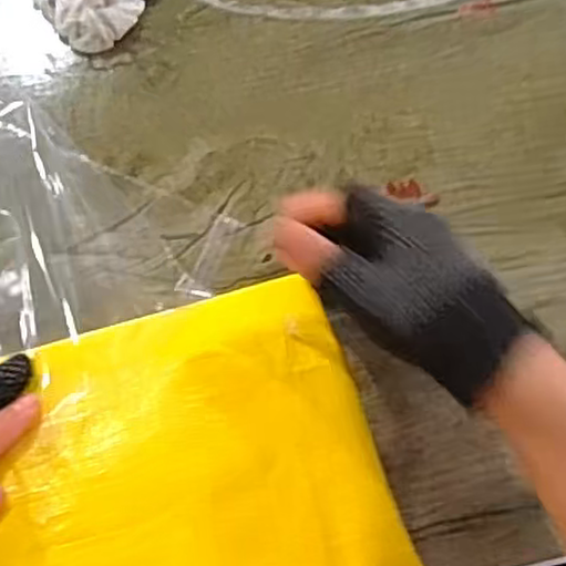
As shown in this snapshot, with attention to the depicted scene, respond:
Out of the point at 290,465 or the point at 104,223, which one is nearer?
the point at 290,465

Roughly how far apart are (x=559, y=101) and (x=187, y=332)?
0.30m

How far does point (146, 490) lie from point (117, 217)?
0.18 m

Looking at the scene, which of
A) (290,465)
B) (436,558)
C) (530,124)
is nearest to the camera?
(290,465)

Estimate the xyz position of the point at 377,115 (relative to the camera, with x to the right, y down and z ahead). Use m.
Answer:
(0.058, -0.107, 0.523)

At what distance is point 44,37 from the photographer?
500 millimetres

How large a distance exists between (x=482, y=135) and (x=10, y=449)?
1.144 feet

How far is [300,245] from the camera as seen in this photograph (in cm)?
36.9

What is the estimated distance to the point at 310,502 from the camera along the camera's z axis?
0.37 metres

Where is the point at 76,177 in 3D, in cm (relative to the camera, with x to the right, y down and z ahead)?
(-12.4, -6.3, 46.8)

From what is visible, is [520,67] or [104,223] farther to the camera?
[520,67]

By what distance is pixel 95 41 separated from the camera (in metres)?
0.50

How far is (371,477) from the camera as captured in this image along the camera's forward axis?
0.39m

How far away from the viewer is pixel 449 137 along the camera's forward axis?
0.53 meters

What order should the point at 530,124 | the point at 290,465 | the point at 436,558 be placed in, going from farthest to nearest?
the point at 530,124
the point at 436,558
the point at 290,465

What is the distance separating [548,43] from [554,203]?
11.4 centimetres

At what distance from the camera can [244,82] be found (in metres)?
0.52

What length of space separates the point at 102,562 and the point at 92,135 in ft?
0.86

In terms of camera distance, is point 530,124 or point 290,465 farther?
point 530,124

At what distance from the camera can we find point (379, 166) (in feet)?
1.68

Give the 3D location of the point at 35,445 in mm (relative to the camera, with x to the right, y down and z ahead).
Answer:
(-110, 72, 349)

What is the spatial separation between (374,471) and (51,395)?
155 mm

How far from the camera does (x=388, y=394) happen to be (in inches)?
18.31
